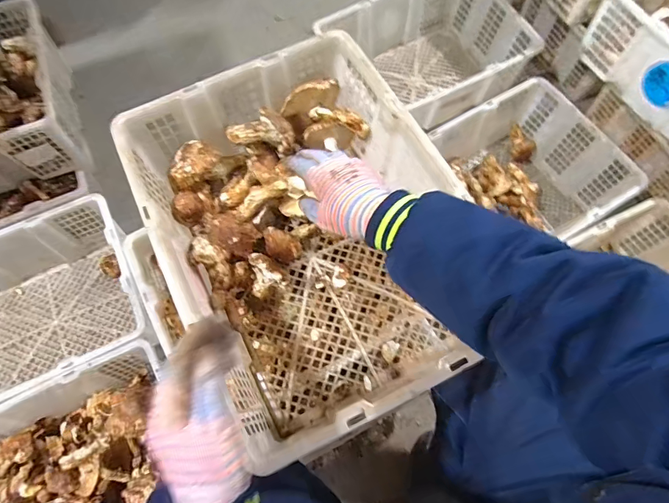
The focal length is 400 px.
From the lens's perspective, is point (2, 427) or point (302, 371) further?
point (2, 427)

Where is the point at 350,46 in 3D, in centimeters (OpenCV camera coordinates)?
(2.1, -28.2, 57.4)

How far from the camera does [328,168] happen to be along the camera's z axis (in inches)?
17.64

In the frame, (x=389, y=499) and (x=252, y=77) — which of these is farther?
(x=389, y=499)

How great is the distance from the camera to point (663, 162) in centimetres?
92.3

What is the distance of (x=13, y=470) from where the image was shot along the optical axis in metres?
0.716

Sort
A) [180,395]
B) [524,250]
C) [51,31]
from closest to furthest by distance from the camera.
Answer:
[180,395] < [524,250] < [51,31]

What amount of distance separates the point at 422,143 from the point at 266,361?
361 mm

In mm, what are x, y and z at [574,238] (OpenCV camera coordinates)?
(493, -24, 849)

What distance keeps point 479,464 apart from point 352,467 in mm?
358

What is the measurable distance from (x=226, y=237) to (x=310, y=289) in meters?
0.145

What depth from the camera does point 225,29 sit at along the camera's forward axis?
4.014 ft

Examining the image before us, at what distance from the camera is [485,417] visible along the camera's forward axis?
525 mm

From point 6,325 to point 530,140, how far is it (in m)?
1.331

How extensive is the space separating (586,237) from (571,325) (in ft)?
2.066

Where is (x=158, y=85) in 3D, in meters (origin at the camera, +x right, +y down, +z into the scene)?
(-0.557, -0.519, 1.267)

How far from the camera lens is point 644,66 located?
86.9 centimetres

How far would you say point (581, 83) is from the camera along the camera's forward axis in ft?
3.620

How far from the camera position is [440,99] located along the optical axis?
102.4cm

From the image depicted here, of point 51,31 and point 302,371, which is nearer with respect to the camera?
point 302,371

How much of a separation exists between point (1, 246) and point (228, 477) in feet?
2.885

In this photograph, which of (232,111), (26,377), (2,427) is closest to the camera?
(232,111)

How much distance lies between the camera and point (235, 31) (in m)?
1.225
